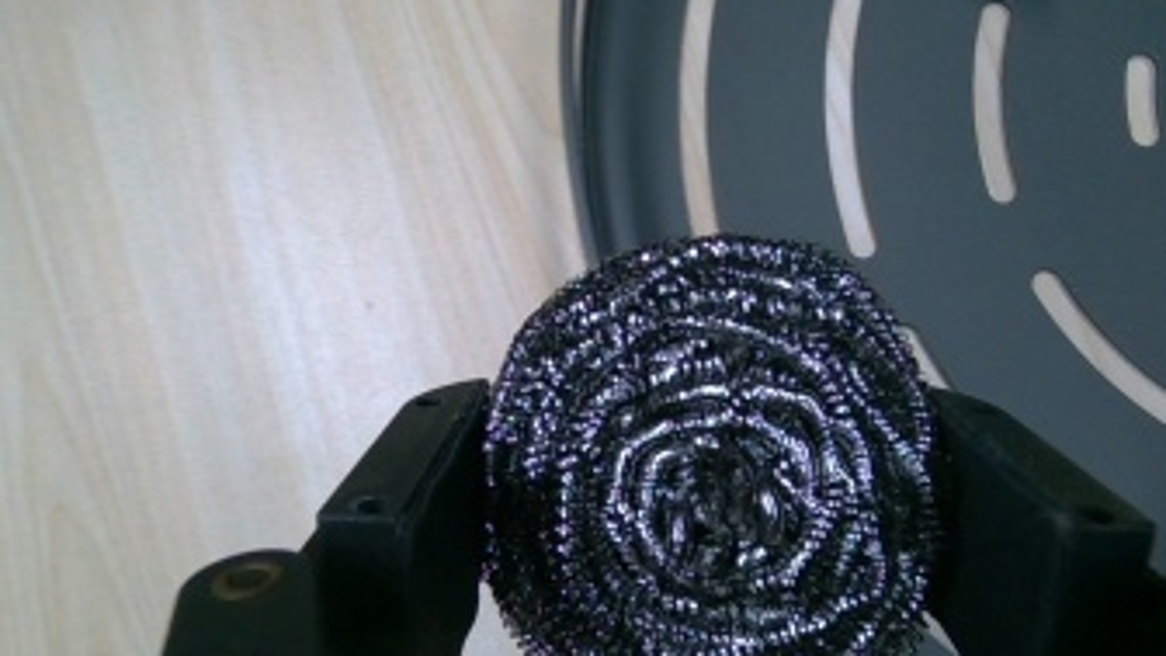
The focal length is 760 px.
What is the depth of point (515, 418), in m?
0.077
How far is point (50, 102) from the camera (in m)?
0.225
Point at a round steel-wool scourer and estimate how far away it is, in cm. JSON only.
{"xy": [709, 446], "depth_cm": 7.0}
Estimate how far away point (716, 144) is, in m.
0.210
